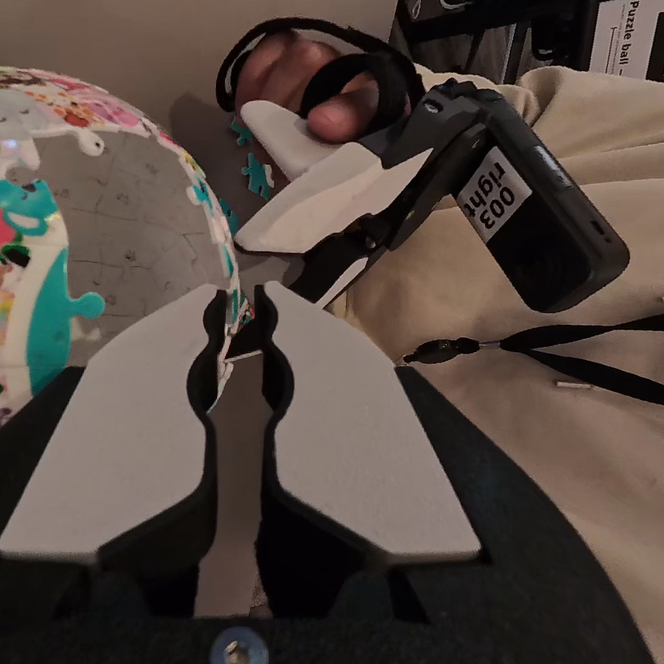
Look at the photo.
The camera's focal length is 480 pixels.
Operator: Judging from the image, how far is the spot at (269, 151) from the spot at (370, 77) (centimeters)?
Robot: 5.5 centimeters
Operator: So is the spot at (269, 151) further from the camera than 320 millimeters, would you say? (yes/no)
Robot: no
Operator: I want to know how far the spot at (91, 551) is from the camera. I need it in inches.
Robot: 2.3 inches
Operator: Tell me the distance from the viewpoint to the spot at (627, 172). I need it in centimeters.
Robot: 44.8 centimeters
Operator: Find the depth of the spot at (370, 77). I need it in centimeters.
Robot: 19.1 centimeters
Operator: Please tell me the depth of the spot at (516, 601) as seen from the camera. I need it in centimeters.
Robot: 6.3 centimeters
